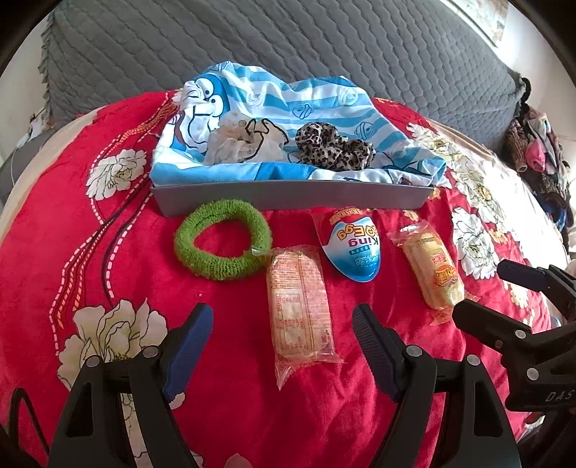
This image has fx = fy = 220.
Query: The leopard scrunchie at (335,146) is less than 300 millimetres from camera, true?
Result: Yes
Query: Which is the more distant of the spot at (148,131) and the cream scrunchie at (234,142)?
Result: The spot at (148,131)
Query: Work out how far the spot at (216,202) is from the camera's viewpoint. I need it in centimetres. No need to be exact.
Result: 19 centimetres
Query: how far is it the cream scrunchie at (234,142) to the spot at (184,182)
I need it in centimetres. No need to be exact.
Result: 7 centimetres
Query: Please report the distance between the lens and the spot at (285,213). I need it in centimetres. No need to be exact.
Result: 21 centimetres
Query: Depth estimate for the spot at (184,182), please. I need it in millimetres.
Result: 168 millimetres
